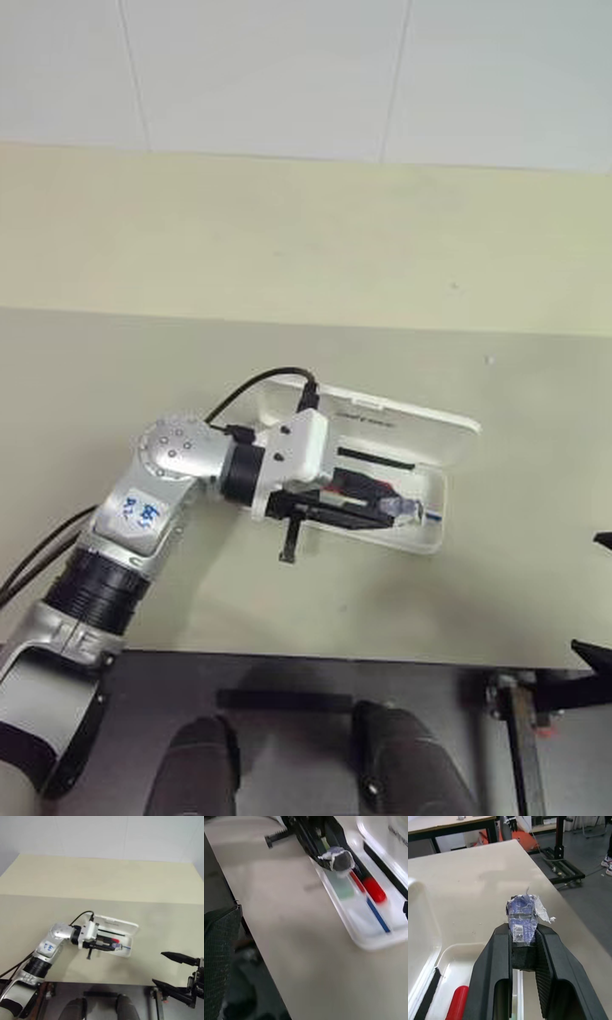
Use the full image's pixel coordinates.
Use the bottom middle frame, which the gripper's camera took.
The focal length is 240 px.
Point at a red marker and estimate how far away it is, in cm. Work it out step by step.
Pixel: (371, 888)
Opposite edges: (366, 877), (383, 902)
Size in the image = sqrt((383 - 366)^2 + (902 - 877)^2) = 30 px
True size ≈ 3.7 cm
Depth = focal length * true size / size in the image = 240 * 3.7 / 30 = 29.6 cm
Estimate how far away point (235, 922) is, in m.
0.10
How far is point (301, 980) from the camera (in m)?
0.22
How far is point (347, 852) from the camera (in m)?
0.25
